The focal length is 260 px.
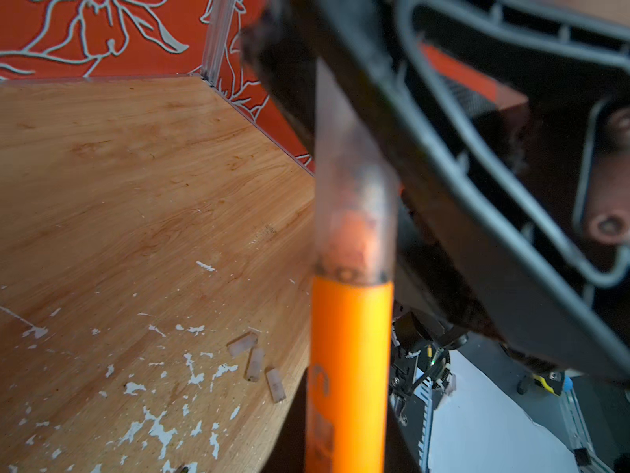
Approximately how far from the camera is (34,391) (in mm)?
269

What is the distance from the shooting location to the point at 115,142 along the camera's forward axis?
473mm

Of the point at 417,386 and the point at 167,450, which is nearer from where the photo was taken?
the point at 167,450

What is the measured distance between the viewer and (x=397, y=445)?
61 millimetres

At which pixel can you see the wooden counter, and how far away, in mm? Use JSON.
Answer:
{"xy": [113, 184], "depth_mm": 426}

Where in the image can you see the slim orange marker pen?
[348,348]

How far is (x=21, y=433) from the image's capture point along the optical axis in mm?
252

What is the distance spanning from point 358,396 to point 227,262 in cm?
41.4

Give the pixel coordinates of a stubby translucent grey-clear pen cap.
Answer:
[352,196]

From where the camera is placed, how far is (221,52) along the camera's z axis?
74.5 cm

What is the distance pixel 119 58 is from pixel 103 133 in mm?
220

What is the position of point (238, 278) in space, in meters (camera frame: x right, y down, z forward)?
(-0.116, 0.060, 0.427)

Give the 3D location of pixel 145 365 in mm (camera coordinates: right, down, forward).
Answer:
(-186, 134, 314)

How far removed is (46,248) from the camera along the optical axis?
13.33 inches

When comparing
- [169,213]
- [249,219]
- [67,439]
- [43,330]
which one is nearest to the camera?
[67,439]

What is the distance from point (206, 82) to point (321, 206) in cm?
82.0

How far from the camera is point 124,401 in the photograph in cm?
28.9

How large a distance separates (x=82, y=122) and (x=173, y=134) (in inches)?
5.24

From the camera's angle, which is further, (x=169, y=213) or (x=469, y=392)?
(x=469, y=392)

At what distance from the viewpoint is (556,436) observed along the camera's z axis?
543 millimetres
